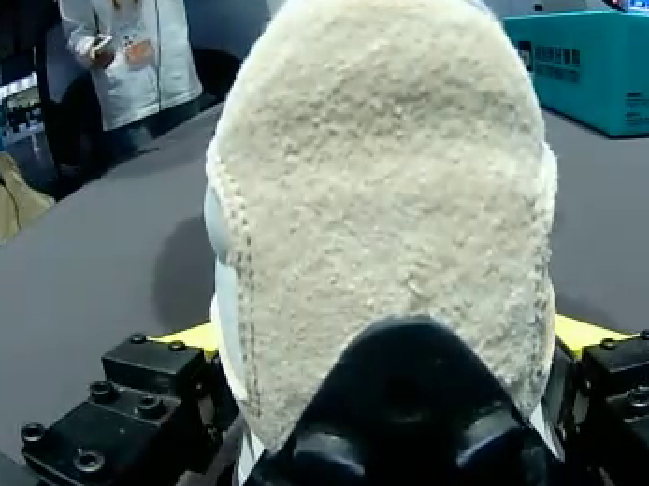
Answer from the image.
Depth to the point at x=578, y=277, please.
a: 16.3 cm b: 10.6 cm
a
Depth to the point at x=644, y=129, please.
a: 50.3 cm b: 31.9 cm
b
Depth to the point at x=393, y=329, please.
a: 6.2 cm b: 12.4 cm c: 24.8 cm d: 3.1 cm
a
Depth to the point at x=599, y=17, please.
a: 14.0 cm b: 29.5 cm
b
